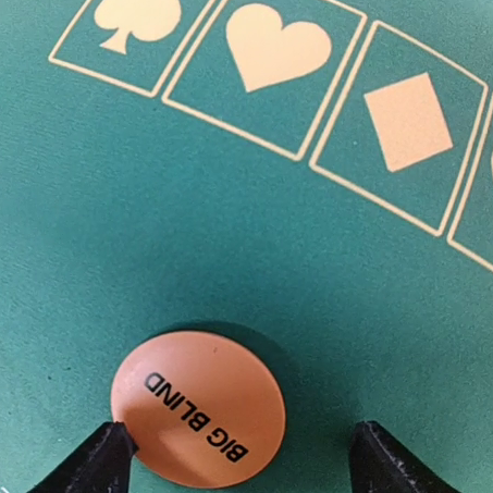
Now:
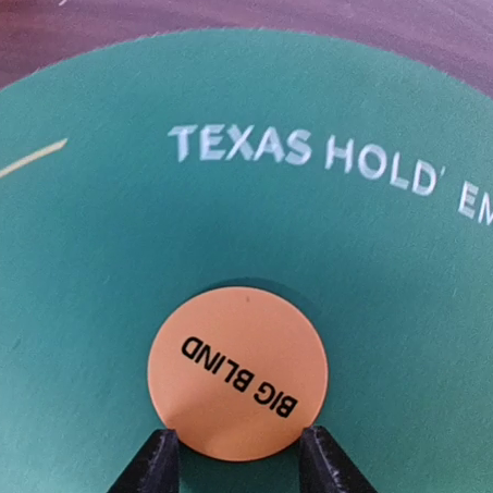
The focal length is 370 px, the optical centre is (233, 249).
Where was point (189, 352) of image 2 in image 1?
moved
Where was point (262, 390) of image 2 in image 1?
moved
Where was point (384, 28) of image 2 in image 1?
out of view
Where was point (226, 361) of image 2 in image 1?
moved
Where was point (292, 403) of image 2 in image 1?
moved
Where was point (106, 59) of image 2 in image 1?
out of view
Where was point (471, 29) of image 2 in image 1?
out of view
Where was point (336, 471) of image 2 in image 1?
on the gripper
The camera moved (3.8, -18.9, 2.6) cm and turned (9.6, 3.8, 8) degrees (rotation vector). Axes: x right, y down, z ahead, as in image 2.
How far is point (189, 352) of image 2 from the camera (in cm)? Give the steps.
Same point in image 1: it moved, so can't triangulate
Estimated depth ≈ 9.4 cm
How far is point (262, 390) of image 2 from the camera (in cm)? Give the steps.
Same point in image 1: it moved, so can't triangulate
Estimated depth ≈ 9.2 cm
